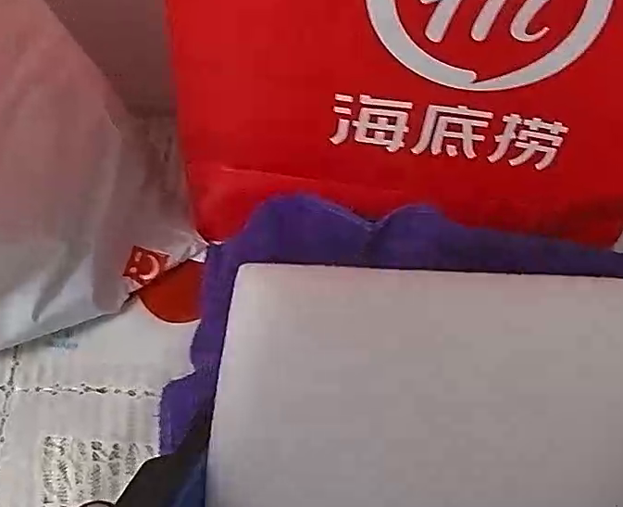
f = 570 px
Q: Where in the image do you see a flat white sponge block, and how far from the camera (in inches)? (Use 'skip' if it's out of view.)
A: <435, 397>, 3.7 in
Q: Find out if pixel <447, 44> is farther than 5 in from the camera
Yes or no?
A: Yes.
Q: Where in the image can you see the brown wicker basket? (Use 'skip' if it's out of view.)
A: skip
